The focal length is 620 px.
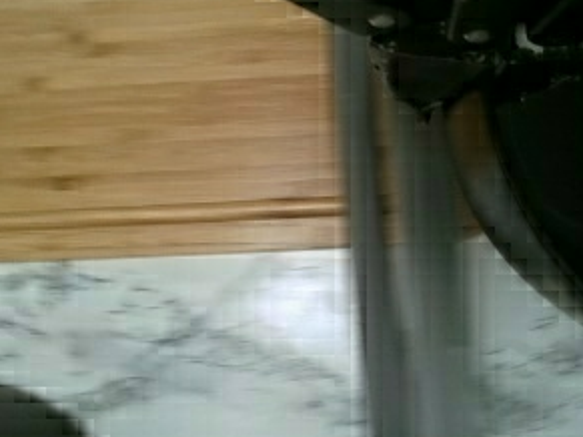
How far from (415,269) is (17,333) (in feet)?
0.67

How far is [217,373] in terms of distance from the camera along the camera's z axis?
31.0cm

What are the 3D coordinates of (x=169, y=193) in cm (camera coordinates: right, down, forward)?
(-6.0, -1.2, 31.2)

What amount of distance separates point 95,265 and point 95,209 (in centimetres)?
2.9

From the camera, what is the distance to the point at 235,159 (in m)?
0.31

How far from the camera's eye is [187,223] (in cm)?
31.0

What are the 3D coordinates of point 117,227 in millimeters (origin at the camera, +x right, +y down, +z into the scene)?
(-86, 4, 314)

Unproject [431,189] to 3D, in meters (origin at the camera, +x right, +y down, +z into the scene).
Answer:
(0.068, -0.014, 0.297)

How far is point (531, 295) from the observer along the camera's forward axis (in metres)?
0.29

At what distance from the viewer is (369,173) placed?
30.0cm

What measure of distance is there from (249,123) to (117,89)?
69mm

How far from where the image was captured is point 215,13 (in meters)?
0.32

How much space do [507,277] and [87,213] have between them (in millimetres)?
209

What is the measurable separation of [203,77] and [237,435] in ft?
0.58

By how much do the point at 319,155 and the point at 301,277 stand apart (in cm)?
6.1

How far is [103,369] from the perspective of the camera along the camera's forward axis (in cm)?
31.8

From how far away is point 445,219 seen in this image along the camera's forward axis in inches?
11.67

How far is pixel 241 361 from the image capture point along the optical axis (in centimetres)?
30.8
